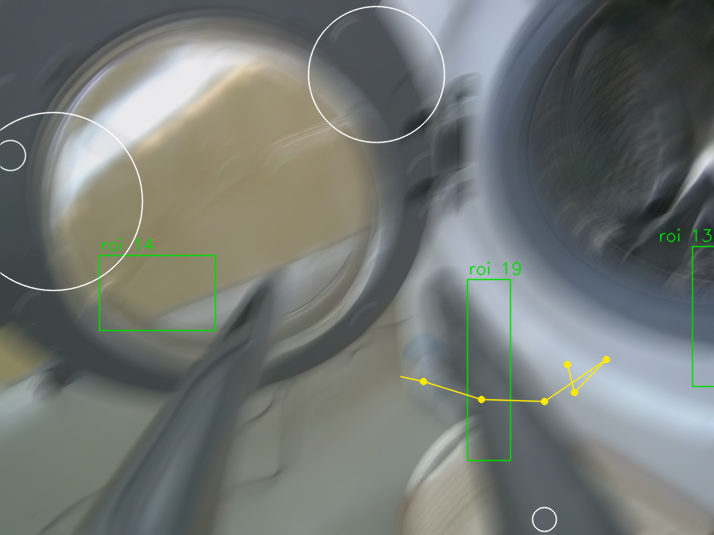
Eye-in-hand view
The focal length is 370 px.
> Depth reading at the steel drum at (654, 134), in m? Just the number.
0.575
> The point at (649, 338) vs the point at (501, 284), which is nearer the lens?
point at (649, 338)
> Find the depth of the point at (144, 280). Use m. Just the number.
0.317
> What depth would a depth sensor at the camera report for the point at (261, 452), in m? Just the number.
0.642
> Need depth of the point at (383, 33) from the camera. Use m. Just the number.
0.325
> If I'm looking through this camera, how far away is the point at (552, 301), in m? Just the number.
0.413
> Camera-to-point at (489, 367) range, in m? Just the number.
0.076
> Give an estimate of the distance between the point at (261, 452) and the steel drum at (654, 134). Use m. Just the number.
0.848
